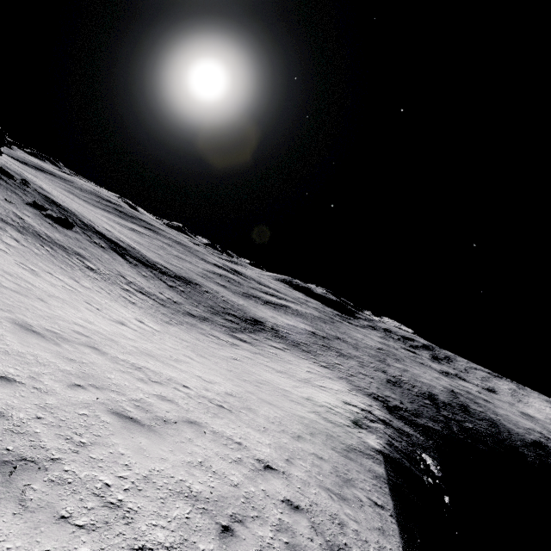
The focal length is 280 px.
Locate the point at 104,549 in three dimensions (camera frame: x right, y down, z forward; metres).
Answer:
(-1.84, 2.95, 2.97)

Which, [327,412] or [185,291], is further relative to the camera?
[185,291]

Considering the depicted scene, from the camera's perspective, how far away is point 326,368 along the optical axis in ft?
115

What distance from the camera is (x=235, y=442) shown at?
7270 millimetres

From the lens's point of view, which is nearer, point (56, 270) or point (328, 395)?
point (56, 270)

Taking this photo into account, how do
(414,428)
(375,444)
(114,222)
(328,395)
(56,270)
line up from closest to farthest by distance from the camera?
1. (375,444)
2. (56,270)
3. (328,395)
4. (414,428)
5. (114,222)

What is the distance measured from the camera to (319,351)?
43.2 meters

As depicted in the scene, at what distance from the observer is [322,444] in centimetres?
1126

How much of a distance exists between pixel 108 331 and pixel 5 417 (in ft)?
26.9

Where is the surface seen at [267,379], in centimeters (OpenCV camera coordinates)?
(-58, 733, 1945)

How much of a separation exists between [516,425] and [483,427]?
54.5 ft

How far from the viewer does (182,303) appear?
3338cm

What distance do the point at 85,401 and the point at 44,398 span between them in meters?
0.75

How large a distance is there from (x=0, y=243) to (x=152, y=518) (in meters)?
18.9

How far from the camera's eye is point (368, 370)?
45.7 m

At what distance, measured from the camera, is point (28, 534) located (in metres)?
2.72

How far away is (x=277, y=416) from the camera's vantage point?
38.5ft

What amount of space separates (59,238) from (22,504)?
97.7ft

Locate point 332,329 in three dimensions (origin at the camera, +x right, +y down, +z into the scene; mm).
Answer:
(15456, 14526, 74375)

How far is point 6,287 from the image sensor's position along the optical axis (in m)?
9.81

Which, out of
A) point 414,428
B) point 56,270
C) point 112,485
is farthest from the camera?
point 414,428

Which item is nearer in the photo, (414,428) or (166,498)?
(166,498)

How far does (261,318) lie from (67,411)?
42844 millimetres
